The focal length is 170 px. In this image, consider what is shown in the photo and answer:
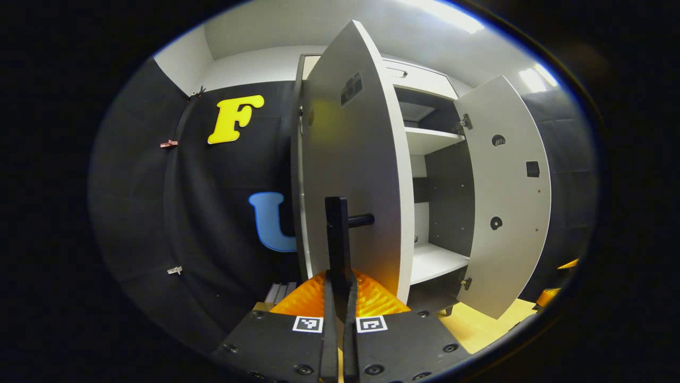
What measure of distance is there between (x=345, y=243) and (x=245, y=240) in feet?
2.461

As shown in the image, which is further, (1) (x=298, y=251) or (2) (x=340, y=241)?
(1) (x=298, y=251)

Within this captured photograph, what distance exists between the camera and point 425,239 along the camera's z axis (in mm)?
692

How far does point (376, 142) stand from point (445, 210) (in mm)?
603

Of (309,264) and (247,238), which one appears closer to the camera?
(309,264)

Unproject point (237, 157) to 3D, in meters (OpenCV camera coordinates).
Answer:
(-0.470, -0.189, 0.675)

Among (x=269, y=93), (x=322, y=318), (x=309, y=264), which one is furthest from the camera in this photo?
(x=269, y=93)

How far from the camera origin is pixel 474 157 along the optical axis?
1.256 ft

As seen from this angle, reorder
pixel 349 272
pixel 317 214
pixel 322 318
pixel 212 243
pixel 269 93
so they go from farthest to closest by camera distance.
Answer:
pixel 269 93 → pixel 212 243 → pixel 317 214 → pixel 349 272 → pixel 322 318

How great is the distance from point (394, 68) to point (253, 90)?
74.8cm

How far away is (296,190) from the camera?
0.327 meters

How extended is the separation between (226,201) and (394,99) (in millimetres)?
789

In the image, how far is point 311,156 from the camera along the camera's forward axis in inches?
11.14

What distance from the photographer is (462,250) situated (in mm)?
460

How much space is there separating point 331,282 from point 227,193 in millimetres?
749

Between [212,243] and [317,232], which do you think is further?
[212,243]

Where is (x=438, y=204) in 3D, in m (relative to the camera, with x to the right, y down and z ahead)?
(0.415, 0.049, 0.625)

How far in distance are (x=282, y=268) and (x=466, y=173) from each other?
886 millimetres

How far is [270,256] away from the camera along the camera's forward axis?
0.702 meters

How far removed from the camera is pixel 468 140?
393mm

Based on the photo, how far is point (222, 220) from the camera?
0.646 metres

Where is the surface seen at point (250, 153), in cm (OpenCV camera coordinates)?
(-40.8, -20.7, 69.1)

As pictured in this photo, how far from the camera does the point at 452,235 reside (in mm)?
530
